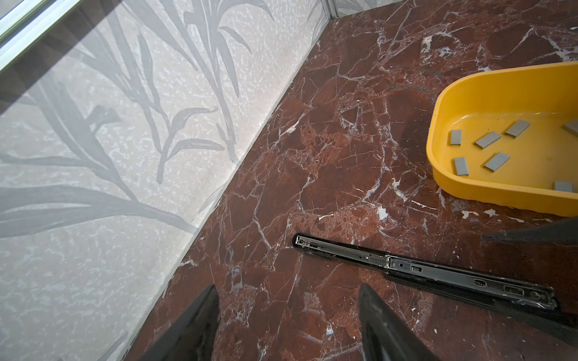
Prompt: If this photo were rotated 90 degrees counterclockwise, would the staples end up nearer the top or bottom?
A: top B: bottom
Response: A

Prompt: Counting everything to the gripper's left as seen by the camera, is the staples one of the things counted?
A: yes B: no
Response: B

